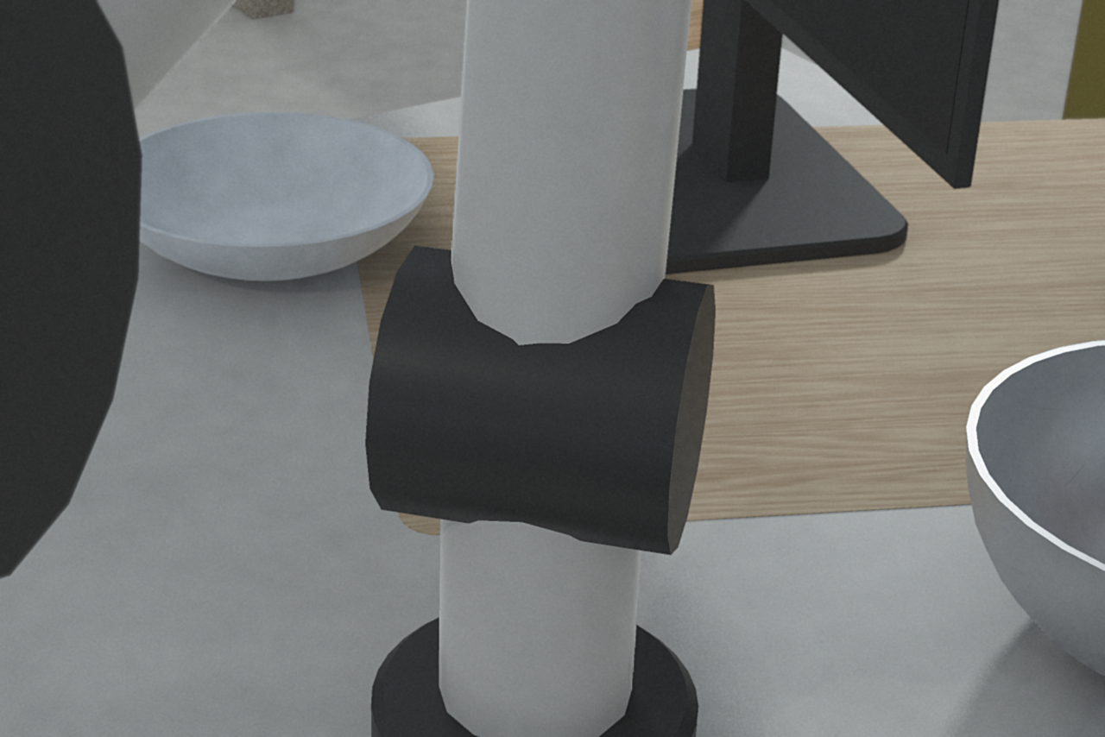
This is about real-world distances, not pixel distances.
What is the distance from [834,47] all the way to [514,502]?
15.65 inches

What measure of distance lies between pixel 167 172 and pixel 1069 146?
20.50 inches

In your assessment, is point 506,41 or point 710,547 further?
point 710,547

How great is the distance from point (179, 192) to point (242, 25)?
301.9 cm

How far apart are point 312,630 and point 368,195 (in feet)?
1.173

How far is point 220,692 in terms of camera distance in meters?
0.702

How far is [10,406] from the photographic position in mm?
259

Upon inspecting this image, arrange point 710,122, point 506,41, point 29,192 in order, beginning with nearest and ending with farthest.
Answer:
point 29,192
point 506,41
point 710,122

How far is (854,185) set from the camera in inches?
42.67

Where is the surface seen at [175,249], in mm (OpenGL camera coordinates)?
(-177, 56, -937)

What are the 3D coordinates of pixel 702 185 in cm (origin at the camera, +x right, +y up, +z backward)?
(8.1, 9.8, -107.5)

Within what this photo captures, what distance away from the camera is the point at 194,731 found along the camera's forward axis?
0.684m

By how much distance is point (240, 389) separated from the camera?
0.888 meters

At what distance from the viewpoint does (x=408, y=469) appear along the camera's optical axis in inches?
22.74

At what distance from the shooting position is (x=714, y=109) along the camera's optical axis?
3.563 feet

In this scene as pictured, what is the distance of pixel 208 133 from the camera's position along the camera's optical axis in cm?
105.5

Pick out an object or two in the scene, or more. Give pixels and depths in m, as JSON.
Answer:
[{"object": "monitor", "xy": [801, 173], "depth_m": 1.096}]

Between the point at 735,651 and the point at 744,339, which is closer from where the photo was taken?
the point at 735,651
